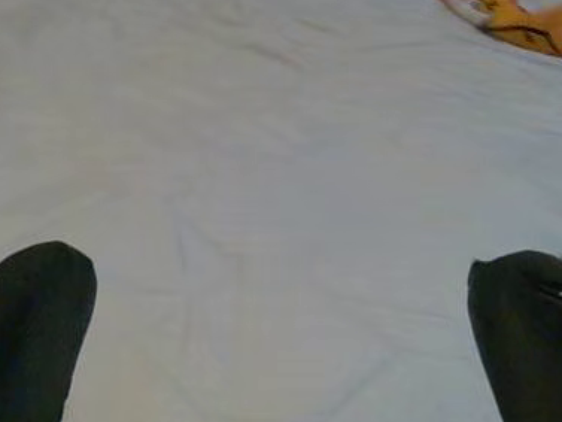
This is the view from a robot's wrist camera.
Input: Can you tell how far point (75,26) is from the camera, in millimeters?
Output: 775mm
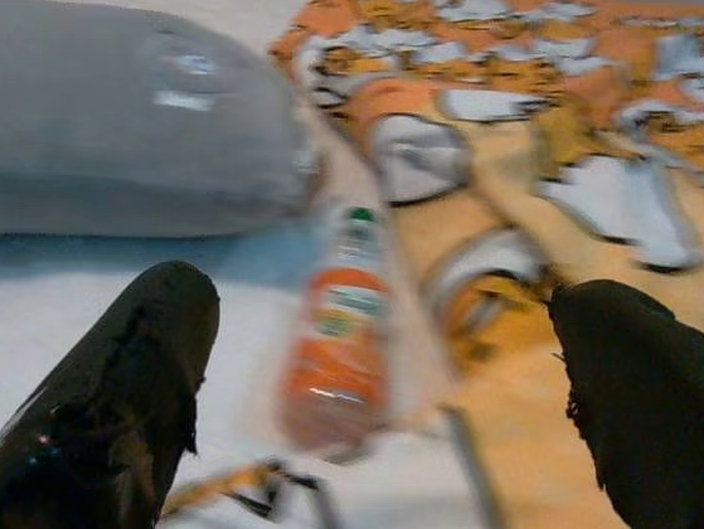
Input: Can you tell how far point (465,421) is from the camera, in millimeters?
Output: 249mm
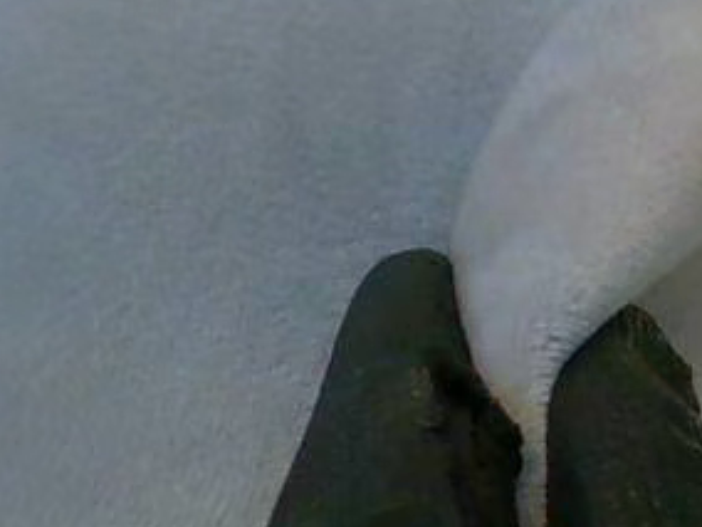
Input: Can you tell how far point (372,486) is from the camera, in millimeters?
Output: 65mm
